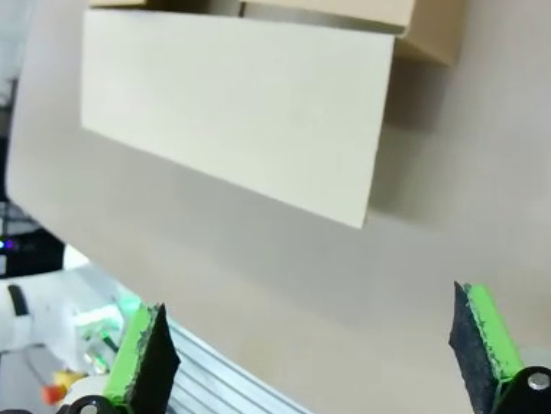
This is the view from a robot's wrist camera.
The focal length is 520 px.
Is it point [75, 93] or point [142, 372] that's closer to the camera?
A. point [75, 93]
B. point [142, 372]
Answer:
B
In this picture, how far from the camera is point [346, 332]?
A. 10 in
B. 18 in
Answer:
B
Distance, point [142, 372] to point [534, 284]?
A. 20 in
B. 12 in
Answer:
B
Depth of point [534, 284] from the viewer?
A. 22 in
B. 14 in
Answer:
B
Estimate the distance between the camera and point [291, 65].
A. 3 in
B. 13 in
C. 27 in
D. 7 in
Answer:
B
closest to cam between point [148, 117] and point [375, 74]?
A. point [375, 74]
B. point [148, 117]
Answer:
A
For the log: distance between point [148, 117] and point [375, 74]?
A. 16 in
B. 9 in
Answer:
B
